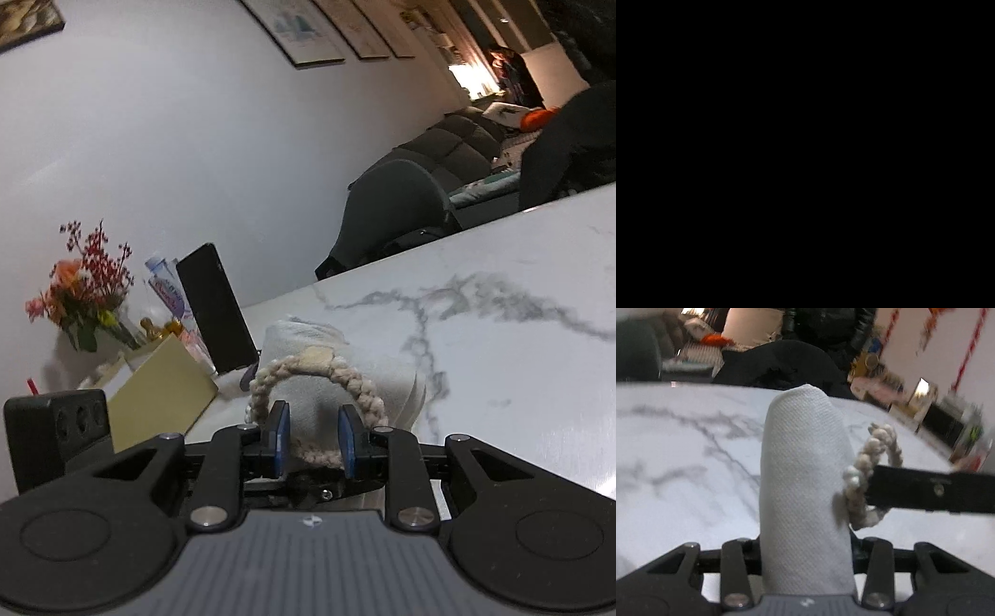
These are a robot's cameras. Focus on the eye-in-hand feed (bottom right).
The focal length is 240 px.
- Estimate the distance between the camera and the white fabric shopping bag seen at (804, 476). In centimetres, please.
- approximately 9.7 cm
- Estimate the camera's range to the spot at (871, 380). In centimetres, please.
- approximately 307.8 cm
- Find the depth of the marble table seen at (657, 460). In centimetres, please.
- approximately 23.9 cm
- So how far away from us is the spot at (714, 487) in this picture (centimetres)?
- approximately 23.5 cm
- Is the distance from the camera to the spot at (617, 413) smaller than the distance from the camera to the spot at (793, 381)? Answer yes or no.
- yes
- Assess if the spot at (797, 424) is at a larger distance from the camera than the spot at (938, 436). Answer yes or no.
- no
